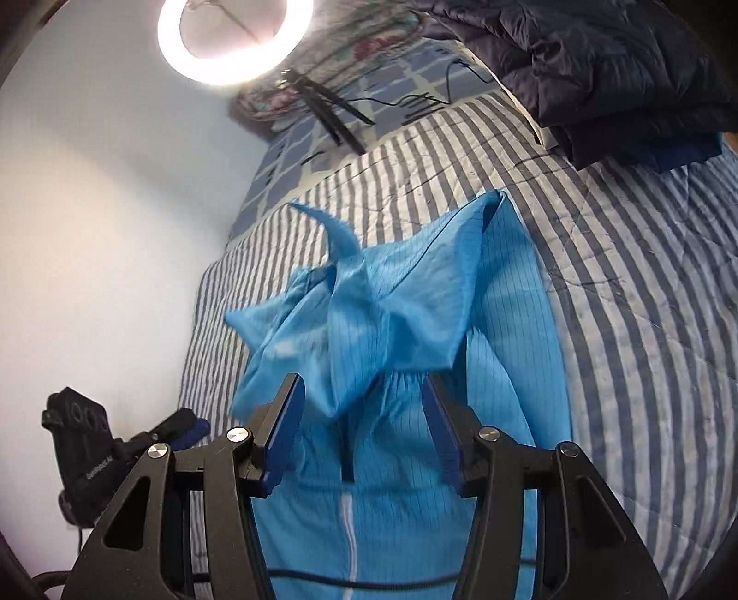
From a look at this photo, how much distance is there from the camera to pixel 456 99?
380mm

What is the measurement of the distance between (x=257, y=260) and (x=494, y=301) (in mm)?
412

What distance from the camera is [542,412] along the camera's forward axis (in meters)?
0.14

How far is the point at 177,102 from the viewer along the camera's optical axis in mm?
643

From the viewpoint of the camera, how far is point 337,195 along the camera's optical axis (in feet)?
1.34

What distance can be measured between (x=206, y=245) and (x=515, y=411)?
772 millimetres

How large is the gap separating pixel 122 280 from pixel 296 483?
0.58m

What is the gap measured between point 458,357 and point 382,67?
98.4 cm

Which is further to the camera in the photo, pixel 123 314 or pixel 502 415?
pixel 123 314

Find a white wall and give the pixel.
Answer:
(92, 230)

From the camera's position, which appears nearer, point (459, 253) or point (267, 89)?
point (459, 253)

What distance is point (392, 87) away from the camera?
56.1 centimetres

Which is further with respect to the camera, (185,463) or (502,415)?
(502,415)

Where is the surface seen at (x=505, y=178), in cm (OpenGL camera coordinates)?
(14.6, 13.3, -24.2)

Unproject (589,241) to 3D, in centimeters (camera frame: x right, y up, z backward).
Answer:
(18.1, 5.4, -16.9)

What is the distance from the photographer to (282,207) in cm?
50.0

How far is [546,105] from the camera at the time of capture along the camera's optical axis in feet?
0.37

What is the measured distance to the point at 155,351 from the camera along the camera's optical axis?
49.8cm
